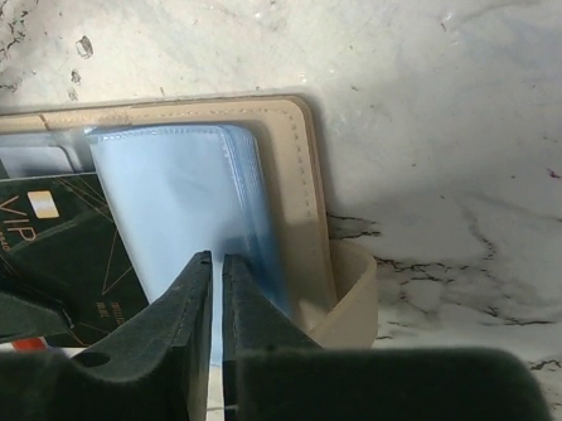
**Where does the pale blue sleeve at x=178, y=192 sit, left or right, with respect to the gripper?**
left

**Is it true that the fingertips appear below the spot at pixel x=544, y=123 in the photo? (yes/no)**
yes

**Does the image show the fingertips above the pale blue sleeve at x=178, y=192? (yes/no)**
no

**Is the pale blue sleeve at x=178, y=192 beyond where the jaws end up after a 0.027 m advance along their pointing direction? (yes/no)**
no

